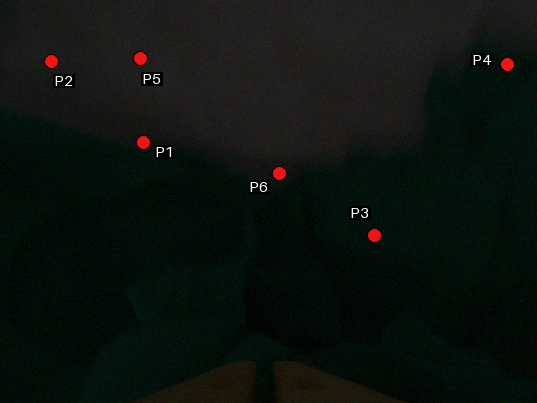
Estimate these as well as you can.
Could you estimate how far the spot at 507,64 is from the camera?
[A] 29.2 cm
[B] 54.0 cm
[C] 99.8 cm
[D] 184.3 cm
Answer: A
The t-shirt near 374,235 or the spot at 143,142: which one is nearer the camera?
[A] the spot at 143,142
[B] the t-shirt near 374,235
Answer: B
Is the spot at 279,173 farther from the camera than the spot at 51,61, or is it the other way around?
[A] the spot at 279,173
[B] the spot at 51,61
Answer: B
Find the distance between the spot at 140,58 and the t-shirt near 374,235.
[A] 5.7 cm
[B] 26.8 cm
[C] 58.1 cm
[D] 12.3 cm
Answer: B
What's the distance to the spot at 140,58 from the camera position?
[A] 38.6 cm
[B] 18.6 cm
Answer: A
